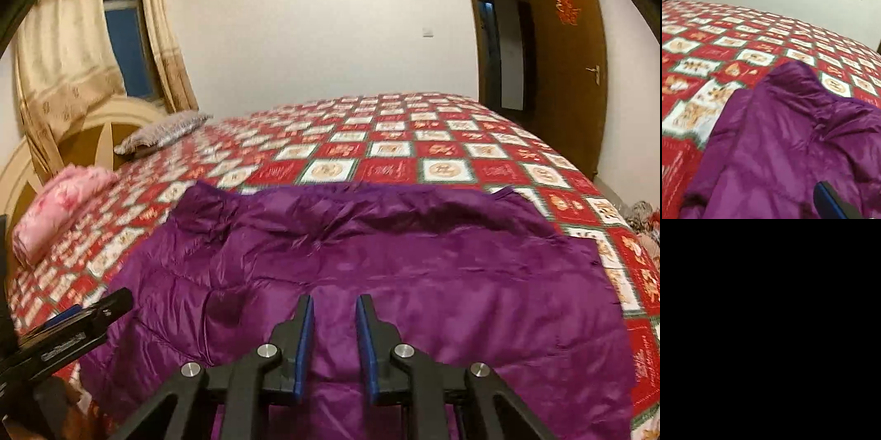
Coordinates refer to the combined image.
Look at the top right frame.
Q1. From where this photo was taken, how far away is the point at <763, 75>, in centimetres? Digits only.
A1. 38.4

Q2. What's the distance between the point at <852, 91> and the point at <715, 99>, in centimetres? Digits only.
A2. 33.3

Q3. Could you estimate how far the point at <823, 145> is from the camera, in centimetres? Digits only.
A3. 20.1

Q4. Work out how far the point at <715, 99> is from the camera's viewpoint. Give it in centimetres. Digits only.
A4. 28.3

